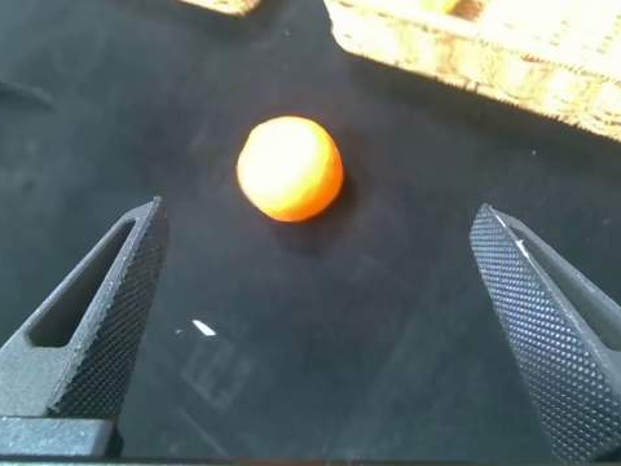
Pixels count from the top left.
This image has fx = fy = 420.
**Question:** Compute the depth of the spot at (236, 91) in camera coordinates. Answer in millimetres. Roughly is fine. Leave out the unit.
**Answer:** 379

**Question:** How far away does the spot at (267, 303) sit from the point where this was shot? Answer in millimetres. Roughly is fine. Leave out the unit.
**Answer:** 323

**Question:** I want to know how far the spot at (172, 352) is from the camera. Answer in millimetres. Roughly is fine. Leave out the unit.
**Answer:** 341

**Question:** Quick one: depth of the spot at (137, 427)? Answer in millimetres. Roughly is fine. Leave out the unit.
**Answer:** 336

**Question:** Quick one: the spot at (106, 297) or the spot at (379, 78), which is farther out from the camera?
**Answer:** spot at (379, 78)

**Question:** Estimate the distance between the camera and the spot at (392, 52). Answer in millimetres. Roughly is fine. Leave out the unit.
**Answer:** 316

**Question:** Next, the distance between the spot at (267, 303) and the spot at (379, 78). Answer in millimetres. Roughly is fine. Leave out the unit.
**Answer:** 197

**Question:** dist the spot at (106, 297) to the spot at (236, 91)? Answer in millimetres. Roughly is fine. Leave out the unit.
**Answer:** 326

